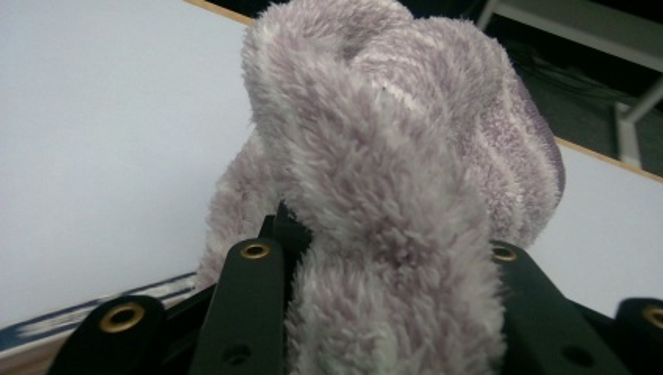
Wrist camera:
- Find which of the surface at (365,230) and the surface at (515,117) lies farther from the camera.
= surface at (515,117)
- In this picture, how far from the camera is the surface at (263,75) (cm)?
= 7.2
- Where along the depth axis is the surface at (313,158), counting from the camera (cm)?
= 6.7
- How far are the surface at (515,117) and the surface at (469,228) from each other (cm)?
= 7.0
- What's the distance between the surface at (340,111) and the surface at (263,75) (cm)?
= 1.9
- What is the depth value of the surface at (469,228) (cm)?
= 6.3
